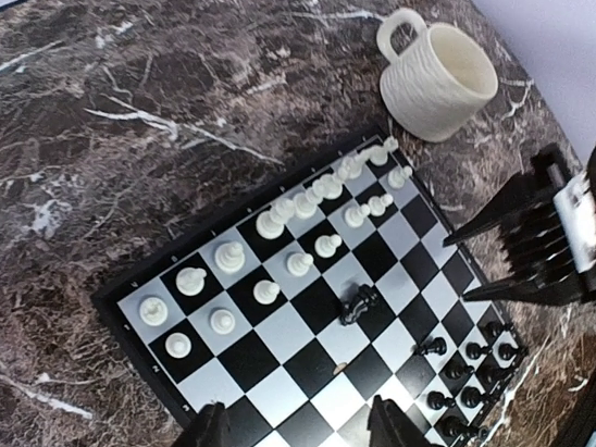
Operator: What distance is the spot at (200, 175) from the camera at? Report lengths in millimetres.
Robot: 278 mm.
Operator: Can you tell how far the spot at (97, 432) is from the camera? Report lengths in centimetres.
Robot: 19.8 cm.
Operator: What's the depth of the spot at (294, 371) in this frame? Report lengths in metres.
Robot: 0.241 m.
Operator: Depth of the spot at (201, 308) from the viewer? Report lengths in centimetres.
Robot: 23.3 cm.
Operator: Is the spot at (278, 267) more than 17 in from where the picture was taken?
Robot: Nope.
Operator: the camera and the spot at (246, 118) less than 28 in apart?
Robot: Yep.
